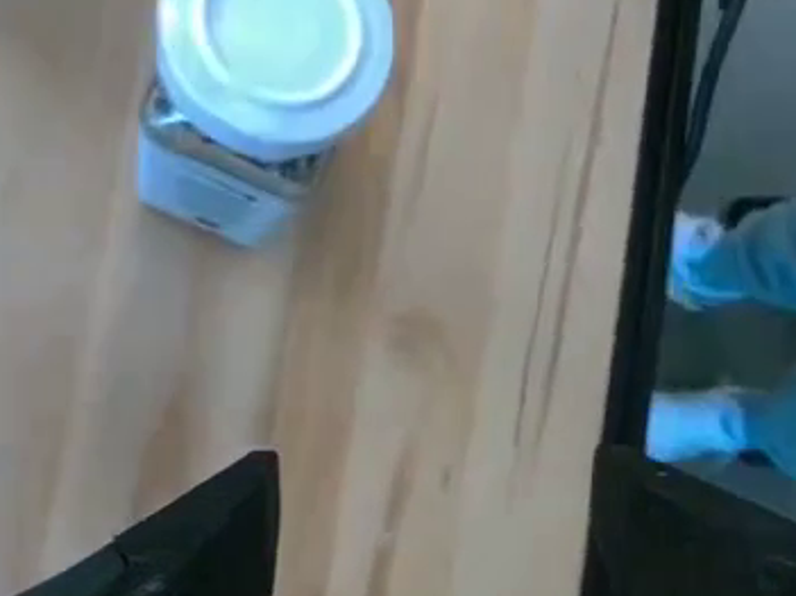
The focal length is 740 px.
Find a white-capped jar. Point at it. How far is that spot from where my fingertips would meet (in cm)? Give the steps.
Where the fingertips would meet: pixel (429, 478), depth ~ 11.0 cm
White-capped jar: pixel (273, 16), depth ~ 13.8 cm
Ahead = object depth - fingertip depth = 13.8 - 11.0 = 2.8 cm
Right of the fingertips ~ -2.7 cm
Down from the fingertips ~ -8.2 cm
Distance = sqrt(ahead**2 + right**2 + down**2) = sqrt(2.8**2 + (-2.7)**2 + (-8.2)**2) = 9.1 cm
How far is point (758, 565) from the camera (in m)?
0.067
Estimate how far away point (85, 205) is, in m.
0.227
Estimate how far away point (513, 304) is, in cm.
26.9
